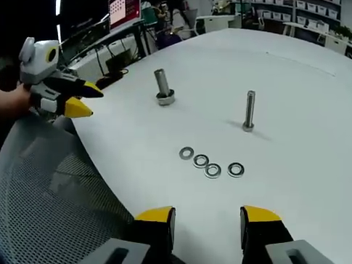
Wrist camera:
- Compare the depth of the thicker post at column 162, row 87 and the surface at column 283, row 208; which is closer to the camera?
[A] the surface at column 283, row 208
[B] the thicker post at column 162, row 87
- A
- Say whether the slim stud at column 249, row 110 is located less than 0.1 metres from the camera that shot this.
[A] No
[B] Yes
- A
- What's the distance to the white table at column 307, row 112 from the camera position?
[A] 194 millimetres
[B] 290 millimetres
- A
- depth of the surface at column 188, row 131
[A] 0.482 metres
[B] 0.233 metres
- B
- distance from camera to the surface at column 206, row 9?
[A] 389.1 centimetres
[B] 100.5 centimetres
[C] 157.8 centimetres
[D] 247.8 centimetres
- A
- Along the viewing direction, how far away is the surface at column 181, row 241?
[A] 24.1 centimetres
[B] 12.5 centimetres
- B
